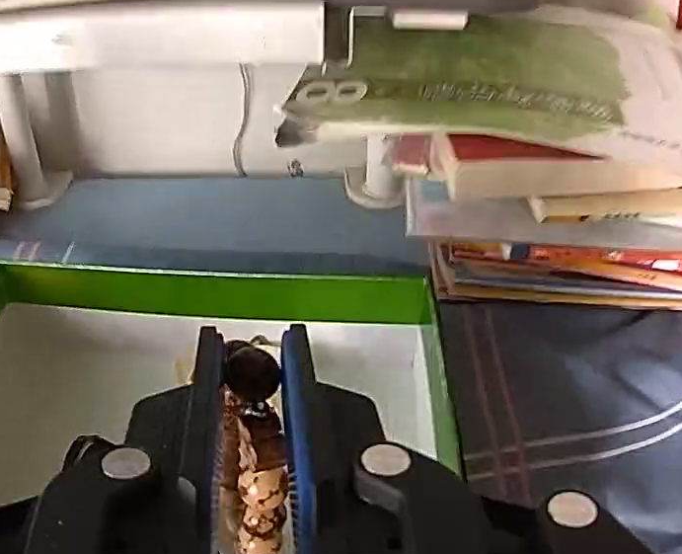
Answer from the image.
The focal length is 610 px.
So which is further, the spot at (477, 489) or the spot at (209, 437)?
The spot at (477, 489)
If you measured from the camera, would the spot at (634, 347) or the spot at (454, 510) be closer?
The spot at (454, 510)
Camera-to-spot at (501, 460) range?
~331 mm
